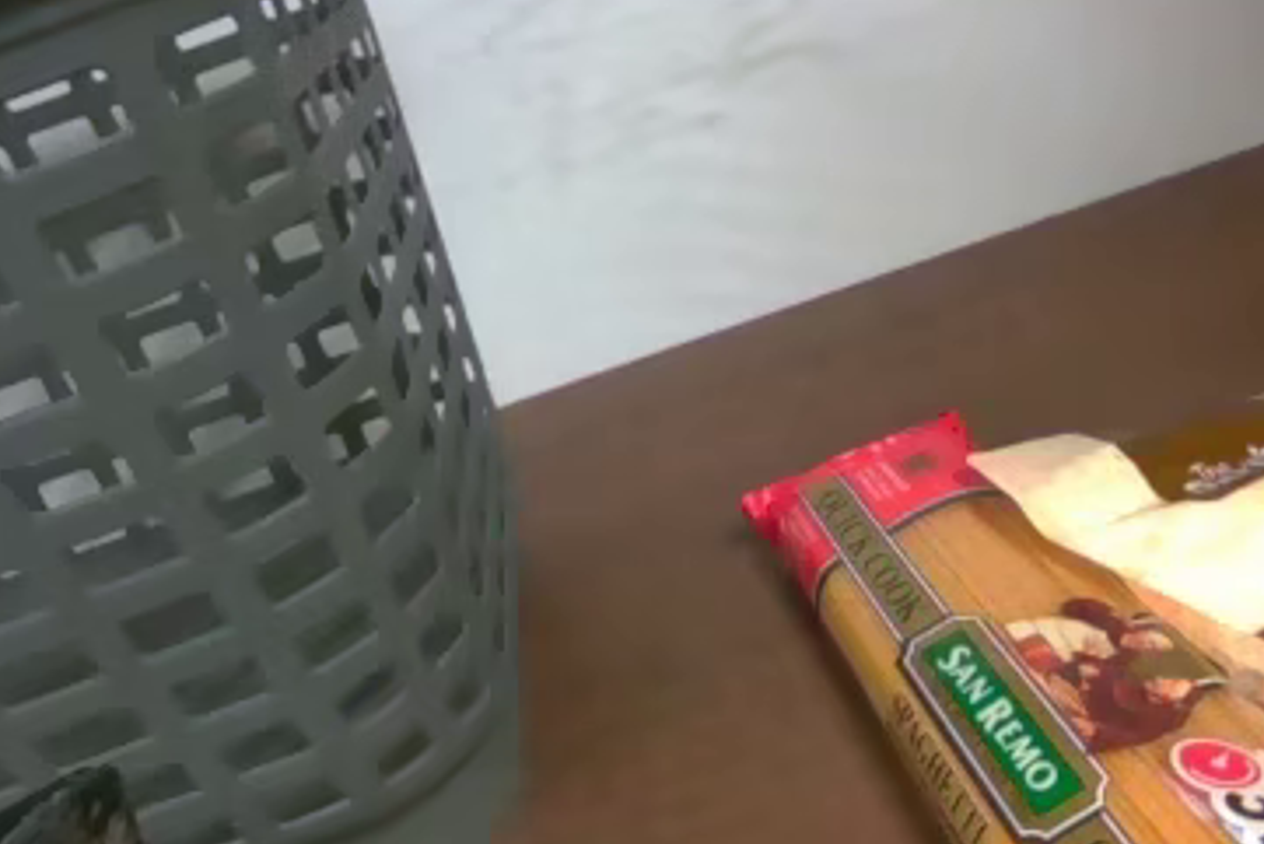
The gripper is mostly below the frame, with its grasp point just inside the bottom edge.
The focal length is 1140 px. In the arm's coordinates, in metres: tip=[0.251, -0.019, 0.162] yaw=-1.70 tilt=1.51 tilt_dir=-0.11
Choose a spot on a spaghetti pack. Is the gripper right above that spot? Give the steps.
Spaghetti pack: pixel (1066, 765)
Spot straight below the gripper: below the image
Offset right in the image ≈ 0.044 m
Offset up in the image ≈ 0.130 m
Image right, in the arm's axes = (cos(yaw), sin(yaw)) = (cos(-1.70), sin(-1.70)) = (-0.129, -0.992)
Image up, in the arm's axes = (-sin(yaw), cos(yaw)) = (0.992, -0.129)
Move = offset right · image right + offset up · image up = 0.044 · (-0.129, -0.992) + 0.130 · (0.992, -0.129) = (0.123, -0.060) m
Target = tip + move = (0.251, -0.019) + (0.123, -0.060) = (0.374, -0.079) m
Distance to move = √(0.123² + (-0.060)²) = 0.137 m
Lined up (within 0.02 m)? 0.137 ≥ 0.02, so no
